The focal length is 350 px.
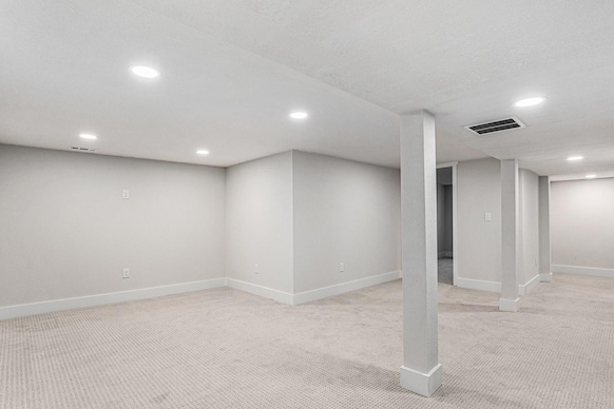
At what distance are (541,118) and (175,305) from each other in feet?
16.9

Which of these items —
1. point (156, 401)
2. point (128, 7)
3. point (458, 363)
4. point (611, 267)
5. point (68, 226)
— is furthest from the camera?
point (611, 267)

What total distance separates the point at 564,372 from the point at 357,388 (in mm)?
1787

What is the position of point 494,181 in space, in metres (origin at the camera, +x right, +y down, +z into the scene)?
(3.26, -0.39, 6.11)

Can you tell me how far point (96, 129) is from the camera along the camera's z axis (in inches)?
156

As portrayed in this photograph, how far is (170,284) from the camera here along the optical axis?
6.13m

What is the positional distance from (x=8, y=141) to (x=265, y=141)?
10.8 ft

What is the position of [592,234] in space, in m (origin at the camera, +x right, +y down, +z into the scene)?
(6.26, 0.66, 7.65)

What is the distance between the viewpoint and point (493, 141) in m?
3.87

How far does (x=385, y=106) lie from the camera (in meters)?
2.68

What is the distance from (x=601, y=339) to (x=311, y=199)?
12.7 feet

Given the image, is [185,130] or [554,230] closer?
[185,130]

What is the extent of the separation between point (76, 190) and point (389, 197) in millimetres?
5492

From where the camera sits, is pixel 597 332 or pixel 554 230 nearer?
pixel 597 332

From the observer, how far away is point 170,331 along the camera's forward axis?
4108 millimetres

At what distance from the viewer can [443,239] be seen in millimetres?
11645

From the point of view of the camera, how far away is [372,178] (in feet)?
22.4

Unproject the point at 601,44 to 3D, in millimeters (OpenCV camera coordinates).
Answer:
(1420, -769, 1688)

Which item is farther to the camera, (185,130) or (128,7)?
(185,130)

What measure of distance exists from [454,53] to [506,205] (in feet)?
12.4

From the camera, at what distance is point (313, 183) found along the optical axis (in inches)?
220

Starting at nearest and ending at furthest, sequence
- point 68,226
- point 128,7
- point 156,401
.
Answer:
point 128,7 < point 156,401 < point 68,226

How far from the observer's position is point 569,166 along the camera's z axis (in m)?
5.71
